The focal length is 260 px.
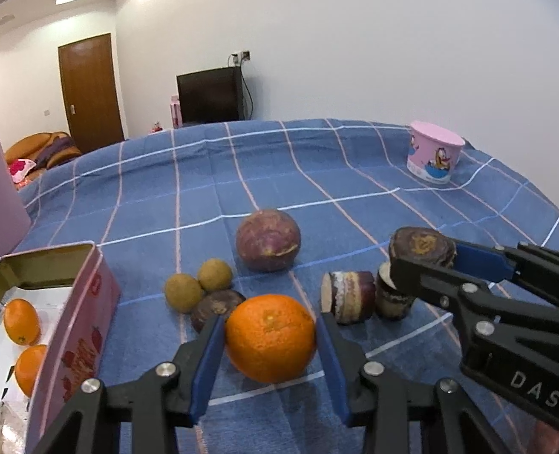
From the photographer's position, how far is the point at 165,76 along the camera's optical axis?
2.194m

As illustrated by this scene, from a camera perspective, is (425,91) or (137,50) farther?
(137,50)

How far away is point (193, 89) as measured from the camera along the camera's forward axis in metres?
1.698

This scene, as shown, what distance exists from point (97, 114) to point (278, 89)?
3.406m

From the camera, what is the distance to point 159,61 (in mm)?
2141

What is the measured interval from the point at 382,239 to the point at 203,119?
1885 millimetres

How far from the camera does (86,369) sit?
110mm

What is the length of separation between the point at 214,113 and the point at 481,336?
6.198 ft

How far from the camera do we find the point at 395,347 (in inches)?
5.70

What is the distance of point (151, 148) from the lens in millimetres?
360

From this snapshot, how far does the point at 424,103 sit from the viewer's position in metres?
0.884

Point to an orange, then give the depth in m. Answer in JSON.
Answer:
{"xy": [271, 337], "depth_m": 0.105}

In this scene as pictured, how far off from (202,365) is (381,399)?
0.059 m

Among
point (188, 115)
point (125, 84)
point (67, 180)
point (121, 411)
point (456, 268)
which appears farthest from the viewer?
point (125, 84)

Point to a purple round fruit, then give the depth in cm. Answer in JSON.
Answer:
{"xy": [268, 239], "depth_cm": 18.2}

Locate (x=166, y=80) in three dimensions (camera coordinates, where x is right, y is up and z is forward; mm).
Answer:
(-1139, 1557, 2211)

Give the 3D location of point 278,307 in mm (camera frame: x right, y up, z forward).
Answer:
(0, -37, 117)

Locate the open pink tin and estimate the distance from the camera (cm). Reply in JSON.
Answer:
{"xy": [94, 303], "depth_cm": 14.0}

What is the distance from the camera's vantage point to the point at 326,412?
0.111 m

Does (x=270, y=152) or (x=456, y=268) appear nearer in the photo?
(x=456, y=268)
